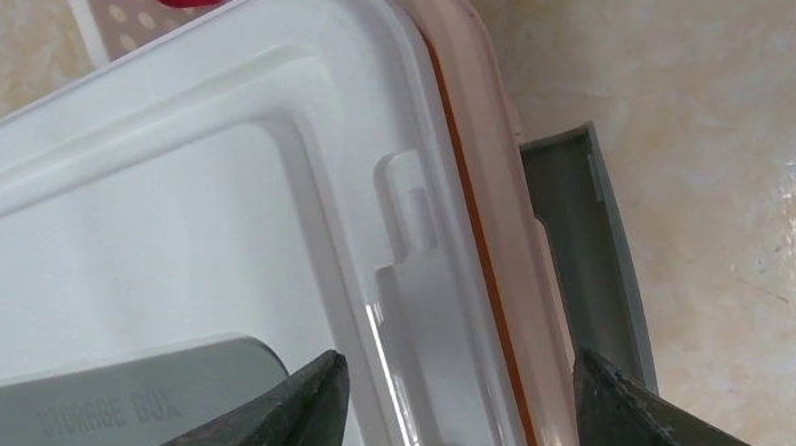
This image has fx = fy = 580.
hand lateral shift for the white lid (centimeters; positive means right) ... -7.1
the white lid distance along gripper axis (centimeters) ... 4.5
